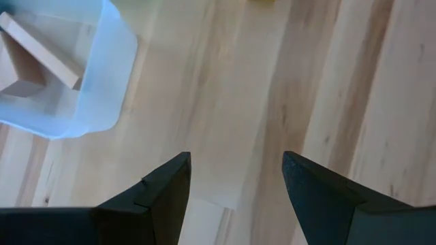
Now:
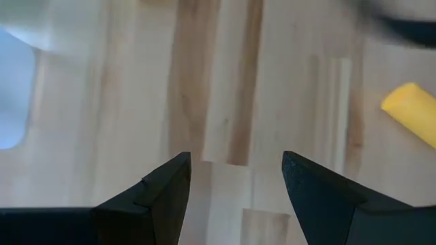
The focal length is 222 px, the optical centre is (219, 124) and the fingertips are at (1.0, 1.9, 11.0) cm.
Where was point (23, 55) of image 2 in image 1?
[126, 43]
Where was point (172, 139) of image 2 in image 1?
[266, 149]
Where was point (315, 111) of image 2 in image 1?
out of view
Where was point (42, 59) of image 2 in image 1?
[143, 47]
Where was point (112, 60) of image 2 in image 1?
[212, 61]
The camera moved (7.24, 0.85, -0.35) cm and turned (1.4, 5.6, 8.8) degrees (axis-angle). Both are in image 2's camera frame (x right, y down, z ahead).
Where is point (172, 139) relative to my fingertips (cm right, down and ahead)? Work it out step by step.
In image 1: (266, 149)
Lens distortion: small
With the camera's turn undone = (266, 149) rotated by (-1.4, -5.6, -8.8) degrees = (248, 148)
Disparity in x = 248 - 172 = 76 px
Pixels from centre = 248 - 219 = 29 px
Depth = (focal length * move right - pixels from centre * move ahead) / disparity = (222 * 7.24 - 29 * (-0.35)) / 76 = (1607.28 - (-10.15)) / 76 = 1617.43 / 76 = 21.3 cm
Right of the camera = (x - centre x) * depth / focal length = (172 - 219) * 21.3 / 222 = -4.5 cm
Down from the camera = (y - centre y) * depth / focal length = (139 - 124) * 21.3 / 222 = 1.4 cm
From the fingertips = (right, down, depth) - fingertips = (-4.5, 1.4, 21.3) - (1.0, 1.9, 11.0) = (-5.5, -0.5, 10.3) cm
Would the fingertips close on that exact spot? no
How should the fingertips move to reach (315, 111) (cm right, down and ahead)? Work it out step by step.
In image 1: out of view, so can't triangulate
Estimated depth ≈ 20.6 cm
Right of the camera = (x - centre x) * depth / focal length = (315 - 219) * 20.6 / 222 = 8.9 cm
Down from the camera = (y - centre y) * depth / focal length = (111 - 124) * 20.6 / 222 = -1.2 cm
From the fingertips = (right, down, depth) - fingertips = (8.9, -1.2, 20.6) - (1.0, 1.9, 11.0) = (7.9, -3.1, 9.6) cm
Would the fingertips close on that exact spot? no
